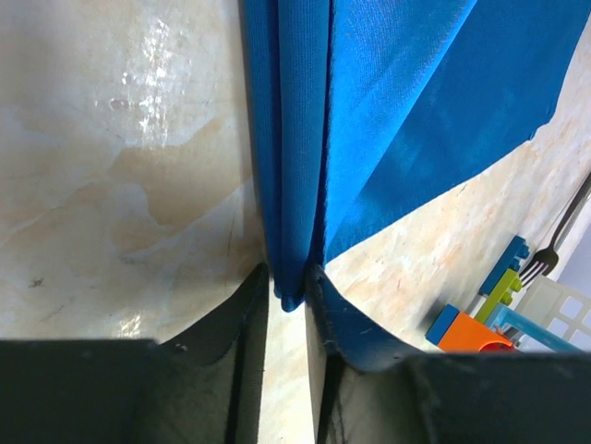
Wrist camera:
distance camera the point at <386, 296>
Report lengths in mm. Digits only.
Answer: 242
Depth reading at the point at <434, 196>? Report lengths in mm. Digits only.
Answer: 216
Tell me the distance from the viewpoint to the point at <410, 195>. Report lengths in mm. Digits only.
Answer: 198
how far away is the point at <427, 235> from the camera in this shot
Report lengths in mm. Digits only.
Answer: 242
